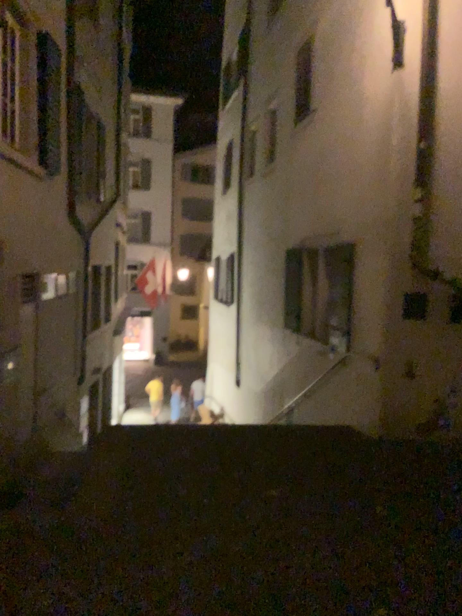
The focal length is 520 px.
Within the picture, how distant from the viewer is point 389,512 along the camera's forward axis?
12.2ft

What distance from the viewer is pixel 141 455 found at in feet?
15.9

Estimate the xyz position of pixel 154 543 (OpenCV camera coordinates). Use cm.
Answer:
(-47, 150, 319)

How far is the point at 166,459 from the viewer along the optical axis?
4691 mm

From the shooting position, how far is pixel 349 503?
386 centimetres

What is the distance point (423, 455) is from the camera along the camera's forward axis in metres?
4.89

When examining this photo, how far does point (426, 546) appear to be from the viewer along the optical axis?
10.9 feet

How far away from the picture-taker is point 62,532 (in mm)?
3293

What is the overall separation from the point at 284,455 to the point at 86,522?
2.05 meters

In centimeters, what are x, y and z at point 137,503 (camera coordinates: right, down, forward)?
(-67, 146, 375)

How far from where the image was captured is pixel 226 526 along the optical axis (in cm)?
343

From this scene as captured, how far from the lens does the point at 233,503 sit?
3793mm

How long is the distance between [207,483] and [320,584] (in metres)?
1.45

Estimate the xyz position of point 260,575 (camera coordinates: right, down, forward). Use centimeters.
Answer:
(17, 154, 291)
